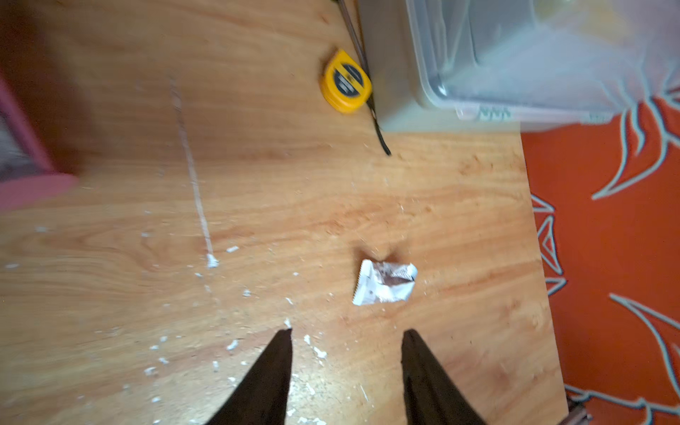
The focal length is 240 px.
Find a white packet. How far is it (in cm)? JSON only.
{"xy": [386, 284], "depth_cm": 26.9}
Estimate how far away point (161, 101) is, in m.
0.23
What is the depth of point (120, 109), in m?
0.21
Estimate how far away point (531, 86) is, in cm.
24.9
